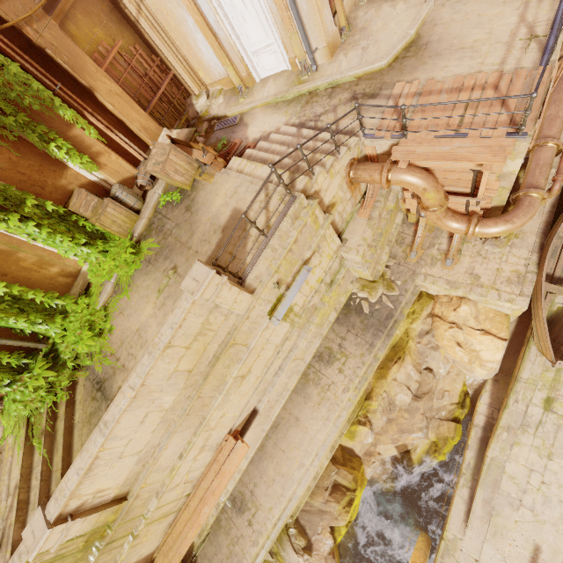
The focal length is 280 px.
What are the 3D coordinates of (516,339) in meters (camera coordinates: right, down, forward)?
(7.43, 1.82, 8.89)

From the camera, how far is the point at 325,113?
8.45 metres

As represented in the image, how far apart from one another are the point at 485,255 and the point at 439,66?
5.25 m

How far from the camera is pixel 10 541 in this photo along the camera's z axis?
5.95 meters

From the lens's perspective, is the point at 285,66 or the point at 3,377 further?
the point at 285,66

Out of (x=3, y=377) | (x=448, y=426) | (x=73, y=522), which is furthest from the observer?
(x=448, y=426)

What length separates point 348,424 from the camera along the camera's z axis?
31.8 ft

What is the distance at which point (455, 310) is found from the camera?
8656 millimetres

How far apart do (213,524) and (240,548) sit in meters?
1.17

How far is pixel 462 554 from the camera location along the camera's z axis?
27.2 ft

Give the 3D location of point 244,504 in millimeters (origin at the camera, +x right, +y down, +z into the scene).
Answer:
(-1170, 7148, 9023)

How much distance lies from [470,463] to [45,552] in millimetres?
10903

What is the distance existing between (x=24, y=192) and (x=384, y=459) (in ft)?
44.4

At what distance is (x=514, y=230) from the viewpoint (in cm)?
728

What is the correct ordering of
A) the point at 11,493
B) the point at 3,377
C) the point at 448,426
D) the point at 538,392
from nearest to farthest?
1. the point at 11,493
2. the point at 3,377
3. the point at 538,392
4. the point at 448,426

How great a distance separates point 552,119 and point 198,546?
54.0 feet

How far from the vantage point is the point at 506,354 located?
899 cm

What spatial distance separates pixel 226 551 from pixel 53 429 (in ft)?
21.1

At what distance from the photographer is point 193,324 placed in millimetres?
5461

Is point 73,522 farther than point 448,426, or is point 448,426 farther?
point 448,426

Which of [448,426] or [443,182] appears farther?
[448,426]

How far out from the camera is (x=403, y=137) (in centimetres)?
697

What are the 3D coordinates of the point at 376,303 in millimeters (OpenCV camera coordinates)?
(3136, 708, 9250)
